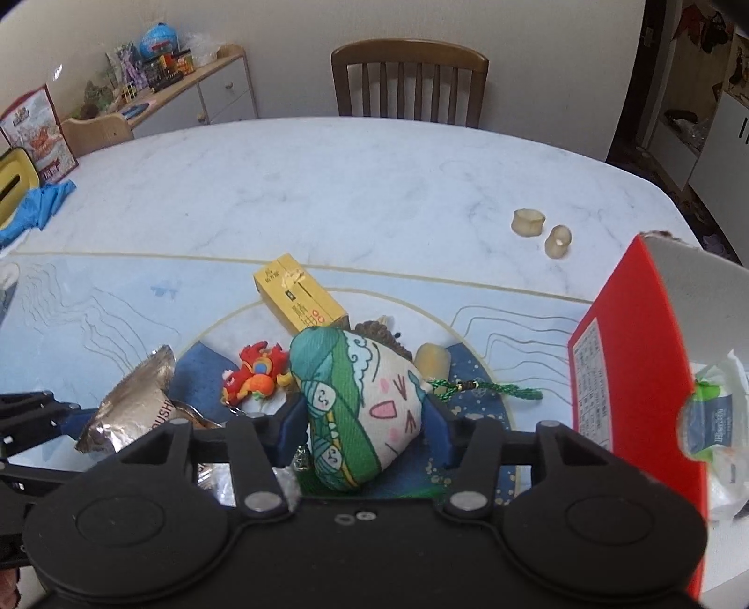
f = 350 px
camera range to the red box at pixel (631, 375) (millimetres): 137
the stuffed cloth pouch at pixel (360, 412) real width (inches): 1.8
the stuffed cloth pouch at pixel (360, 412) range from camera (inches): 5.0
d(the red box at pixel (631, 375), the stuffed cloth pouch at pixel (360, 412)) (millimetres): 136
